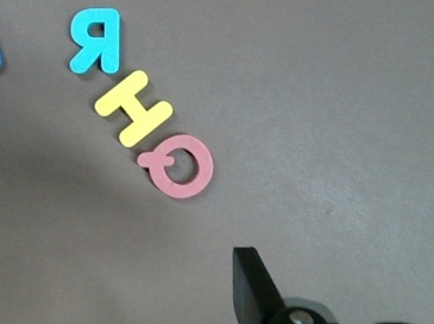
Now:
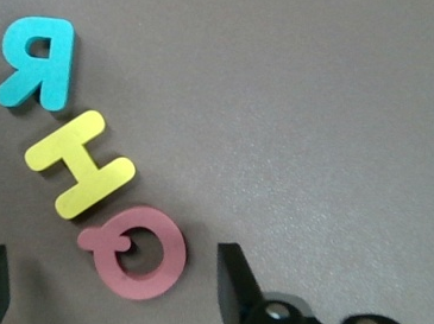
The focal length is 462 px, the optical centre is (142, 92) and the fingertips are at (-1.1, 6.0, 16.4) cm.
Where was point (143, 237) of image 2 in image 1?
[182, 154]
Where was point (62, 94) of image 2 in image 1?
[116, 61]
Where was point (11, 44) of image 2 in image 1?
[76, 29]
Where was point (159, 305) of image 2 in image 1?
[197, 201]
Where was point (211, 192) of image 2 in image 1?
[227, 122]
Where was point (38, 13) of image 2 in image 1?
[92, 5]
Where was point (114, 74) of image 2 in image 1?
[150, 44]
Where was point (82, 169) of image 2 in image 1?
[135, 112]
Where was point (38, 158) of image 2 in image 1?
[104, 107]
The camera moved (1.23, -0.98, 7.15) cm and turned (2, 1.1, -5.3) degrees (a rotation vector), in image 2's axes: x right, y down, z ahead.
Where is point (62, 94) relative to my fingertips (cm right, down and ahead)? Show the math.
Same point in image 1: (116, 61)
Lens distortion: small
With the camera's turn undone = (116, 61) rotated by (-2, -1.1, 5.3) degrees = (109, 74)
Parallax in x = 109 - 62 = 47 px
Pixels from centre = 109 - 142 = -33 px
Depth = (focal length * move right - pixels from centre * move ahead) / parallax = (462 * 1.23 - (-33) * 7.15) / 47 = (568.26 - (-235.95)) / 47 = 804.21 / 47 = 17.1 cm
Right of the camera = (x - centre x) * depth / focal length = (62 - 142) * 17.1 / 462 = -3.0 cm
Down from the camera = (y - centre y) * depth / focal length = (94 - 92) * 17.1 / 462 = 0.1 cm
From the fingertips = (right, down, depth) - fingertips = (-3.0, 0.1, 17.1) - (-1.1, 6.0, 16.4) = (-1.9, -5.9, 0.7) cm
Between the fingers? no
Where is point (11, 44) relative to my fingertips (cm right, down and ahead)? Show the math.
Same point in image 1: (76, 29)
Lens distortion: small
With the camera's turn undone = (76, 29) rotated by (-2, -1.1, 5.3) degrees = (73, 39)
Parallax in x = 73 - 11 = 62 px
Pixels from centre = 73 - 142 = -69 px
Depth = (focal length * move right - pixels from centre * move ahead) / parallax = (462 * 1.23 - (-69) * 7.15) / 62 = (568.26 - (-493.35)) / 62 = 1061.61 / 62 = 17.1 cm
Right of the camera = (x - centre x) * depth / focal length = (11 - 142) * 17.1 / 462 = -4.8 cm
Down from the camera = (y - centre y) * depth / focal length = (44 - 92) * 17.1 / 462 = -1.8 cm
From the fingertips = (right, down, depth) - fingertips = (-4.8, -1.8, 17.1) - (-1.1, 6.0, 16.4) = (-3.7, -7.8, 0.7) cm
Between the fingers? no
